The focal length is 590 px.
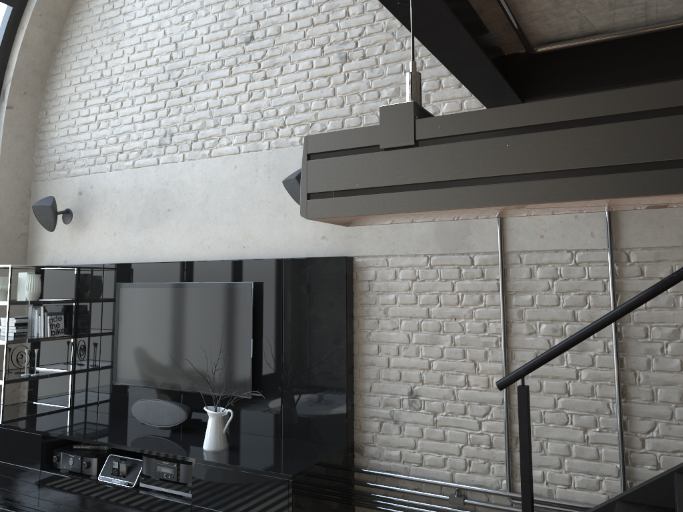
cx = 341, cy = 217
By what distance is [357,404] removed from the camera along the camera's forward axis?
3710mm

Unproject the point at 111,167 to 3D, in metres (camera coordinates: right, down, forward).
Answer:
(-1.95, -0.43, 5.02)

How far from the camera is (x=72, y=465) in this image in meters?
3.94

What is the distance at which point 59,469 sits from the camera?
405 cm

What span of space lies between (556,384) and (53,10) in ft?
17.1

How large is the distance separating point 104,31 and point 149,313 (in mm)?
2593

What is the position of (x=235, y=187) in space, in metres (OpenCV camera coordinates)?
(-0.78, -0.23, 4.35)

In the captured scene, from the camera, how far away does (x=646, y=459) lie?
2926 millimetres

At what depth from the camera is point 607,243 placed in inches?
121

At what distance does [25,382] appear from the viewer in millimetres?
5272

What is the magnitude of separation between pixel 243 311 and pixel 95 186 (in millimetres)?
2024

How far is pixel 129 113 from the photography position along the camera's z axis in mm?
4971

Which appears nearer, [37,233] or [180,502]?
[180,502]

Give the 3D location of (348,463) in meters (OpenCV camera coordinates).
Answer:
(0.04, 1.50, 3.61)

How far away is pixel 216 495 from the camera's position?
3297 millimetres

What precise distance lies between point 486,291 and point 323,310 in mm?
1043

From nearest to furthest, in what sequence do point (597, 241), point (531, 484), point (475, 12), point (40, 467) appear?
point (475, 12) → point (531, 484) → point (597, 241) → point (40, 467)

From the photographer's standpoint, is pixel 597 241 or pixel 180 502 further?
pixel 180 502

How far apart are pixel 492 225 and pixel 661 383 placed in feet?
3.80

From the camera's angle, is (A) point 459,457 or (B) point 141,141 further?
(B) point 141,141

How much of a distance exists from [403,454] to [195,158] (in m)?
2.61

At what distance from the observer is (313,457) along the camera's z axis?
11.2 feet

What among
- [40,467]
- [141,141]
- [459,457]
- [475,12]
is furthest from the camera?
[141,141]
